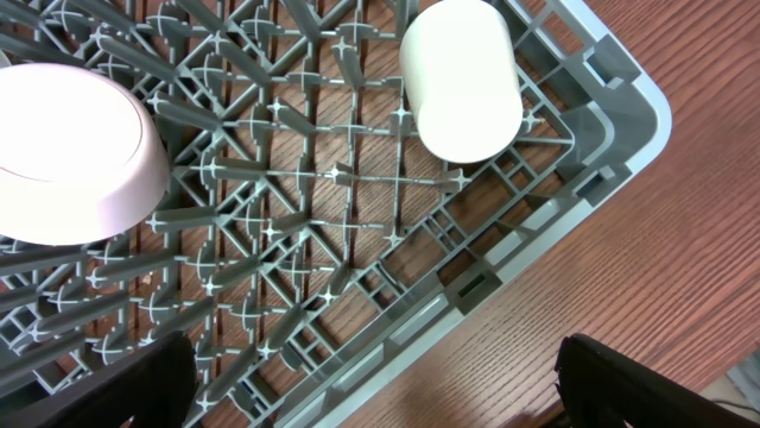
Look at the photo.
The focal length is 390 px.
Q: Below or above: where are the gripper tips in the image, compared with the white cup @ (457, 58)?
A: Below.
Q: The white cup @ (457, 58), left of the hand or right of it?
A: Right.
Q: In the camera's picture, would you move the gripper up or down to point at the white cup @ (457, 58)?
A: Up.
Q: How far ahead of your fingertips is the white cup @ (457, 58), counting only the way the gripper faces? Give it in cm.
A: 15.2 cm.
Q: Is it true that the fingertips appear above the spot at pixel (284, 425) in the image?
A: Yes.
